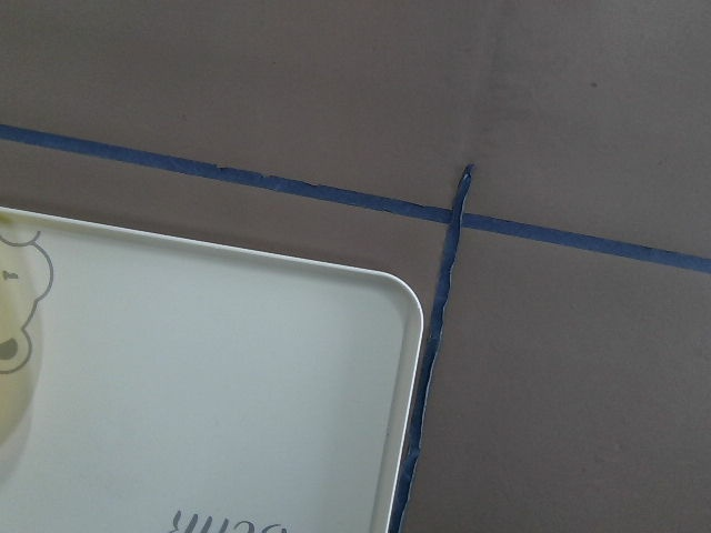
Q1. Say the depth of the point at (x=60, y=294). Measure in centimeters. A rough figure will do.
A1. It's roughly 35 cm from the lens.

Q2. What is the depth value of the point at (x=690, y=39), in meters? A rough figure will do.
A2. Roughly 0.36 m.

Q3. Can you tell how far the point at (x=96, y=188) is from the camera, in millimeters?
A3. About 351 mm.

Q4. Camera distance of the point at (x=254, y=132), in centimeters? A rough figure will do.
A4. About 35 cm from the camera.

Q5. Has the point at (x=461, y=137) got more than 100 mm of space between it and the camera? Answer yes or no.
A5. yes

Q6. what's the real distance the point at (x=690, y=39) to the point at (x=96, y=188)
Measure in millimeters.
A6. Around 428 mm.

